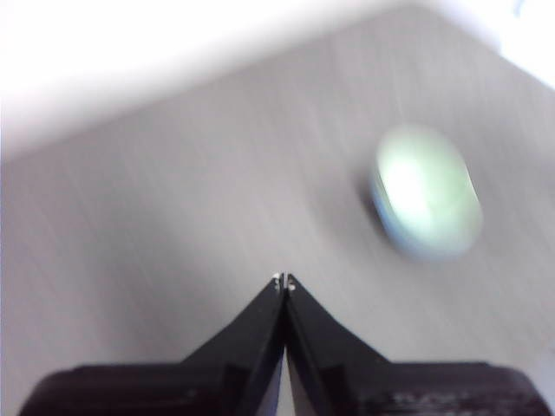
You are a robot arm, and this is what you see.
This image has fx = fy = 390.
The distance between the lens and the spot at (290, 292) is 11.6 cm.
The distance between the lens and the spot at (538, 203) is 71.2 cm.
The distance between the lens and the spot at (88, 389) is 5.3 cm.
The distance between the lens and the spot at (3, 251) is 60.4 cm.
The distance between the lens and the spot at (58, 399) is 5.2 cm.
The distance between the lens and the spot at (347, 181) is 72.3 cm.
